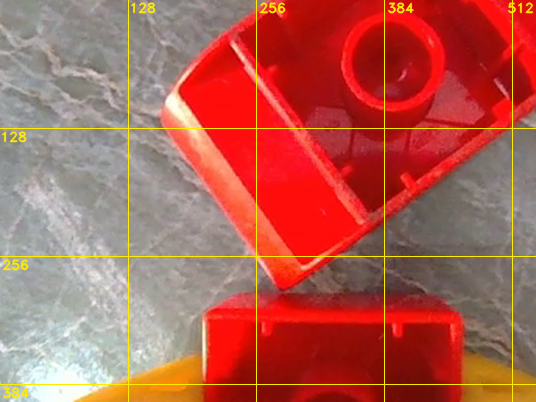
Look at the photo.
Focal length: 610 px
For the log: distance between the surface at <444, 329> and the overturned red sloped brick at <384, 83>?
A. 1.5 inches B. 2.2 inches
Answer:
A
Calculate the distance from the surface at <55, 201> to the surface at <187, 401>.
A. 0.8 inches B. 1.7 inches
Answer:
B
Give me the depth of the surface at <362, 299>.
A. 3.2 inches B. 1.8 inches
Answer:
A
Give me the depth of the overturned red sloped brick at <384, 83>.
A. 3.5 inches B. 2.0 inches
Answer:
A
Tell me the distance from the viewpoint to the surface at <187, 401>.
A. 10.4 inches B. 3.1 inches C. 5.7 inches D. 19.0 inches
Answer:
B
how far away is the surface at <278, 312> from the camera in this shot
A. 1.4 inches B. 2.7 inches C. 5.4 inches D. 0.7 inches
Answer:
B
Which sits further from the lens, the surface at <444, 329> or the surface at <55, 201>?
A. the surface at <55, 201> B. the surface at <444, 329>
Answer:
A
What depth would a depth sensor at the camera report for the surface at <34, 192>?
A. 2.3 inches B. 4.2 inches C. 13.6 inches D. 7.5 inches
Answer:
B
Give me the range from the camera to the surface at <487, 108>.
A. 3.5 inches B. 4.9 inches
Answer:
A
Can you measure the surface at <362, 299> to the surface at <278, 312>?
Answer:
0.7 inches
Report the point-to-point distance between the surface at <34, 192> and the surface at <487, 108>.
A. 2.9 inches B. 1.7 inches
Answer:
A
